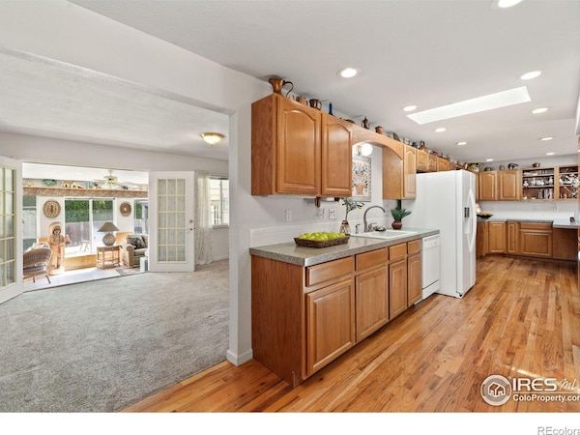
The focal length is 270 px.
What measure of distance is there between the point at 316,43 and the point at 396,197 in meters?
2.54

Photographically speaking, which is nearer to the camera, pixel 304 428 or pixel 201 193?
pixel 304 428

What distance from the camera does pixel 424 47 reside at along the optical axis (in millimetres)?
1939

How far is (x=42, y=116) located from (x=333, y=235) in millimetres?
3860

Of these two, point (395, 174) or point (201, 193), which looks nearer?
point (395, 174)

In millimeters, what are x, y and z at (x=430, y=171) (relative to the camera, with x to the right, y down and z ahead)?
(2452, -803, 4757)

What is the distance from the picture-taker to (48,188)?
24.4ft

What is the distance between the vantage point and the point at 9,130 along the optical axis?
3.95 meters

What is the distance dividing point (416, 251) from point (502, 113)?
6.63 feet

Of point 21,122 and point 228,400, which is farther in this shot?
point 21,122

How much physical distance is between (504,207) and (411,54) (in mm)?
6863

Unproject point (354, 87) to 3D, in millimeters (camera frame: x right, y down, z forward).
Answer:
(609, -1232, 2583)

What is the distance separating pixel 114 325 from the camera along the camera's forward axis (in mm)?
2940

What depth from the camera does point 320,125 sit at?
246cm

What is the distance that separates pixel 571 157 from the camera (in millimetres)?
6166

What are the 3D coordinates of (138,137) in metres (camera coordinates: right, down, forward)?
(-2.49, -1.32, 4.50)

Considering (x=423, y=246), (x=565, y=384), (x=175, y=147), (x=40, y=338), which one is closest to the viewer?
(x=565, y=384)

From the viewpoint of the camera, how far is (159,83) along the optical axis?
1.80 meters

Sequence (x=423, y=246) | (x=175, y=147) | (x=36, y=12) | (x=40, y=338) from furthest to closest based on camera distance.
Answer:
(x=175, y=147)
(x=423, y=246)
(x=40, y=338)
(x=36, y=12)

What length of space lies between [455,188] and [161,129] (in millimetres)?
4234

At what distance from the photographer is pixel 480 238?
6425mm

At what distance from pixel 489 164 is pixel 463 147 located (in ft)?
9.13

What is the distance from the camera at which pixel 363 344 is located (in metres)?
2.45
